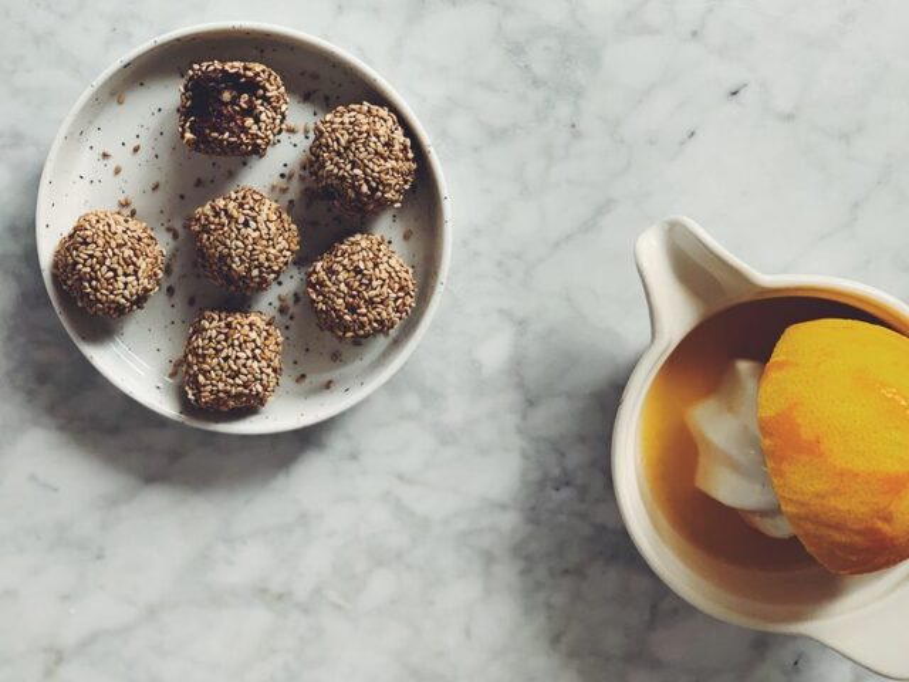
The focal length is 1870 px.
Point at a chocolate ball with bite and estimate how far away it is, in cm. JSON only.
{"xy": [232, 108], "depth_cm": 63.8}
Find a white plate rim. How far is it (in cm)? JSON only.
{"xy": [399, 110], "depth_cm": 65.5}
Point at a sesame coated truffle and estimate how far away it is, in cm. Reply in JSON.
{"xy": [243, 239], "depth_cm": 64.1}
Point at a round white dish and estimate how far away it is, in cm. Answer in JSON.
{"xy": [195, 179], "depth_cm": 66.7}
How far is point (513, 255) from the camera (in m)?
0.685
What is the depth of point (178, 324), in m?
0.672
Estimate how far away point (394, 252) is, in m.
0.667
